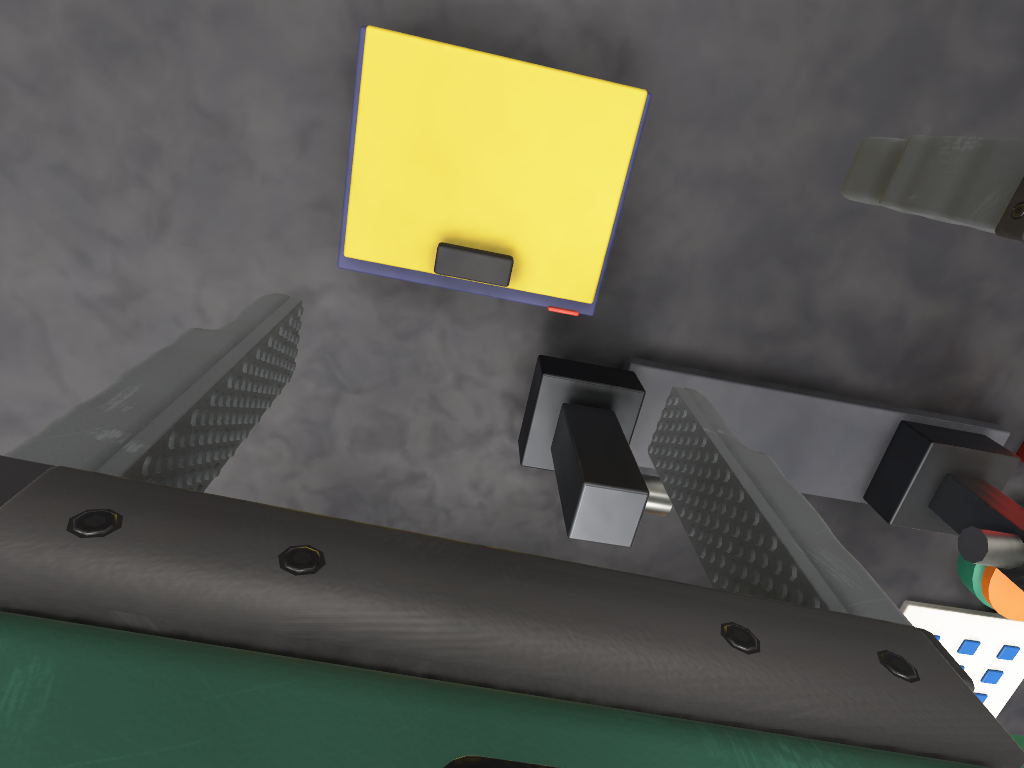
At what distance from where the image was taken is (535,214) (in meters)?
0.353

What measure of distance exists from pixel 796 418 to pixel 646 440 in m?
0.111

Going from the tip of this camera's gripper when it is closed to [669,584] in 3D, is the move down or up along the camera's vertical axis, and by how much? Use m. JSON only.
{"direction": "down", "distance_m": 0.026}

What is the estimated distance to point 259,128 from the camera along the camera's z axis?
14.98 inches

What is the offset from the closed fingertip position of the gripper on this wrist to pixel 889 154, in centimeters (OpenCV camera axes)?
(15.1, -8.6, 5.0)

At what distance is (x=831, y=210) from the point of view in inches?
16.24

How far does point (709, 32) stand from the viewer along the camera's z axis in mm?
369

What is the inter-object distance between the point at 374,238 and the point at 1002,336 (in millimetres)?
450

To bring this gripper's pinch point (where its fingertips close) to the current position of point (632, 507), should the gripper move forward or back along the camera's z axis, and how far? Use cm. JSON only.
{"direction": "forward", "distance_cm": 13.4}

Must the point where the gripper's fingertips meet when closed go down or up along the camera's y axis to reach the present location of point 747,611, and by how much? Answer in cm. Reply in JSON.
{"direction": "down", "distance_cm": 2.9}

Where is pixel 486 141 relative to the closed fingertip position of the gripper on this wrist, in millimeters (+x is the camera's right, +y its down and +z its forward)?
(-6, -131, 151)

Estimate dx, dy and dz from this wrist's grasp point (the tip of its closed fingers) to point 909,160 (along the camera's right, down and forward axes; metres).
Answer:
(0.148, -0.078, 0.033)

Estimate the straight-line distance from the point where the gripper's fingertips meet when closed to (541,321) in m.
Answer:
0.255

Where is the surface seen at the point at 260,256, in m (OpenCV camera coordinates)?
(-0.167, -0.084, 0.411)

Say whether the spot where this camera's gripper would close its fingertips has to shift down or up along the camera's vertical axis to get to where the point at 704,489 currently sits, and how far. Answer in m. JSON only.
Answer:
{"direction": "down", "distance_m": 0.027}

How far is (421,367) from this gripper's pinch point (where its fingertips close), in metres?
0.266

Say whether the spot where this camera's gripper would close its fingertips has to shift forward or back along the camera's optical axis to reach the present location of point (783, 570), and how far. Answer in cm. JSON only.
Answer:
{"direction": "back", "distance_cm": 7.0}

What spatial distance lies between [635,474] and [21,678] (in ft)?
0.998

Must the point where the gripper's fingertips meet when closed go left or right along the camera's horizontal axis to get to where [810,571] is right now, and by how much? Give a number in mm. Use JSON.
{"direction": "right", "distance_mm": 61}

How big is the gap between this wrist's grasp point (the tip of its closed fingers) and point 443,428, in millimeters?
285
